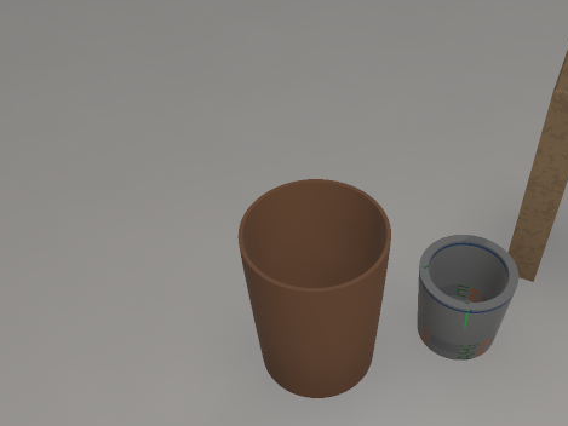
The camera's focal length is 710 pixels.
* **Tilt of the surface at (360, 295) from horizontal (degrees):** 88
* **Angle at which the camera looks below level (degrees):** 46
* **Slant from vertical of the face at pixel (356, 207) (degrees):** 1
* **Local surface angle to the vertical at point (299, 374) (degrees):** 3
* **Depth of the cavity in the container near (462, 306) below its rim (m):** 0.036
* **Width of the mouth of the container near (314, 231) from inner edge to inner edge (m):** 0.052
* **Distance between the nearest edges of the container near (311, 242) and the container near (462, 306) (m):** 0.017
